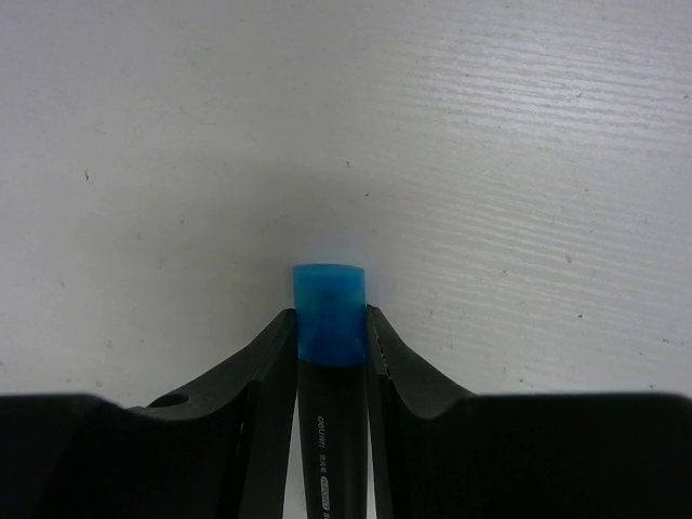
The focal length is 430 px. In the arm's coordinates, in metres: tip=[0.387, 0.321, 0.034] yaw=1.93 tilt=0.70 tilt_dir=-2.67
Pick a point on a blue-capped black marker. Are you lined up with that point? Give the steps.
Blue-capped black marker: pixel (328, 291)
Going straight down, the gripper lands at: (333, 317)
Error right in the image ≈ 0.000 m
Error up in the image ≈ 0.011 m
Image right, in the arm's axes = (cos(yaw), sin(yaw)) = (cos(1.93), sin(1.93)) = (-0.352, 0.936)
Image up, in the arm's axes = (-sin(yaw), cos(yaw)) = (-0.936, -0.352)
Move = error right × image right + error up × image up = 0.000 × (-0.352, 0.936) + 0.011 × (-0.936, -0.352) = (-0.010, -0.004) m
Goal = tip + move = (0.387, 0.321) + (-0.010, -0.004) = (0.377, 0.317) m
Length of the move = √((-0.010)² + (-0.004)²) = 0.011 m
Lined up (within 0.02 m)? 0.011 < 0.02, so yes
